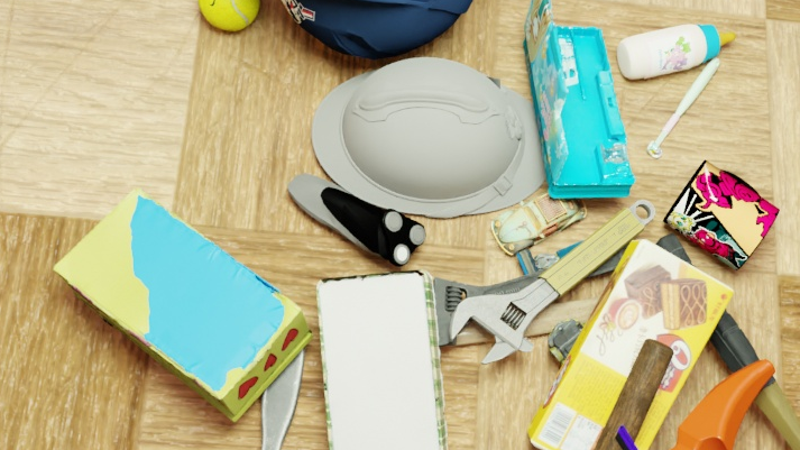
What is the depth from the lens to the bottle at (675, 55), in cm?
120.9
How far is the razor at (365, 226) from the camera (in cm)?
108.9
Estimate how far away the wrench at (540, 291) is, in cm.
108.1
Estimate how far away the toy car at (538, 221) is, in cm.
112.1
